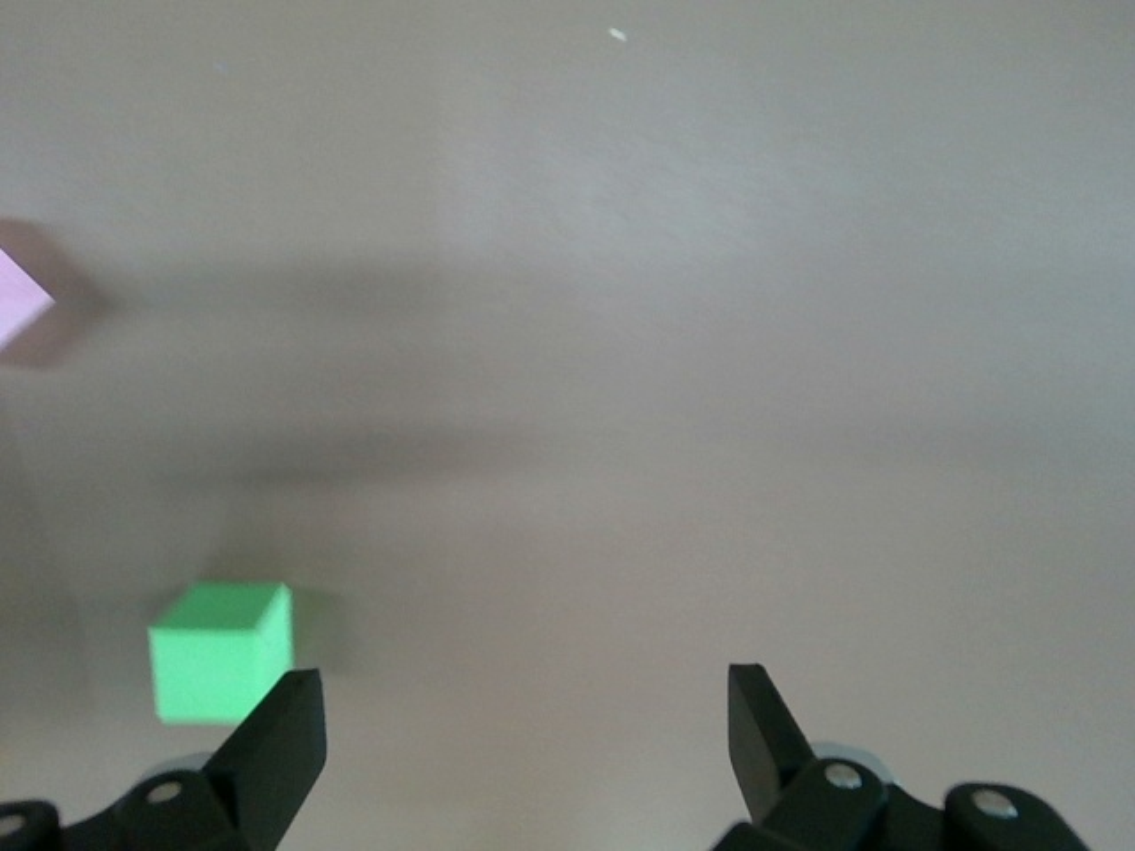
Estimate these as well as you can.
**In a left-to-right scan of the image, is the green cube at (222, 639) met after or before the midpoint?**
before

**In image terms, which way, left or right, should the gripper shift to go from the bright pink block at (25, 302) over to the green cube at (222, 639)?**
right

